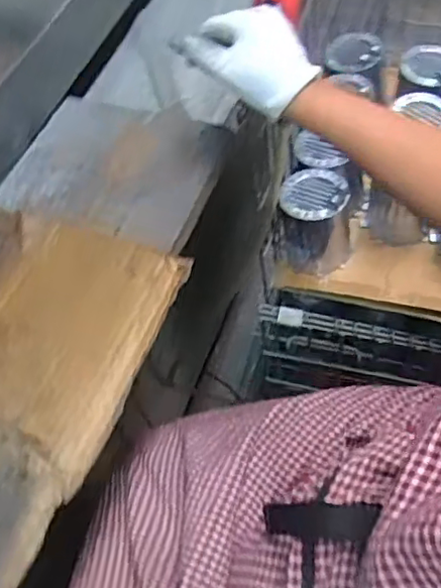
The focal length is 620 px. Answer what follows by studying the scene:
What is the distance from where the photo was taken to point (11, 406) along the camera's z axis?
50.1cm

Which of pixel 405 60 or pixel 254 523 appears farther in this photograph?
pixel 405 60

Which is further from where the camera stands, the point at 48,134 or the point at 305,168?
the point at 305,168

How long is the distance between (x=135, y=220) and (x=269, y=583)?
332mm

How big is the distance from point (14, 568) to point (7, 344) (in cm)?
17.1

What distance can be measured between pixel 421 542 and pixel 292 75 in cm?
39.5

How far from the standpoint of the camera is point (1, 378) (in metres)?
0.510

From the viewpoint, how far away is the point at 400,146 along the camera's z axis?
1.609ft

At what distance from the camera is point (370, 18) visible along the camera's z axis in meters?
1.345

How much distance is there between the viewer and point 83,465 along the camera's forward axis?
476 mm

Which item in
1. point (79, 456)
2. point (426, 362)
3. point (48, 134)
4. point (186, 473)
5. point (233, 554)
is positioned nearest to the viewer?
point (79, 456)

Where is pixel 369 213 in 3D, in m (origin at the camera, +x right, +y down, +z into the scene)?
(0.208, -0.112, 0.846)

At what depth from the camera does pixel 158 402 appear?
1.110 m

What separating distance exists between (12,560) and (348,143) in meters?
0.404

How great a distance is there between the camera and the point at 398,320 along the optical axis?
81.6 centimetres

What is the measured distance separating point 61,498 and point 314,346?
1.714 ft

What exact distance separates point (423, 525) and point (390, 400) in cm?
31.5

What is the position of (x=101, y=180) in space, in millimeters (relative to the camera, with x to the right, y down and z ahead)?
(-115, -112, 615)

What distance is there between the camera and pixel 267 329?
91.6 cm

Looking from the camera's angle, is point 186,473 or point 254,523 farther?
point 186,473

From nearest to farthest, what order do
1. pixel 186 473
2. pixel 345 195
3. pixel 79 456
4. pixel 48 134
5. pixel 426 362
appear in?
pixel 79 456
pixel 186 473
pixel 48 134
pixel 345 195
pixel 426 362

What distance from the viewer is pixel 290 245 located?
81.7cm

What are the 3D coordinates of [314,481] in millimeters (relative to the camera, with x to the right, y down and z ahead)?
(81, 159, 533)
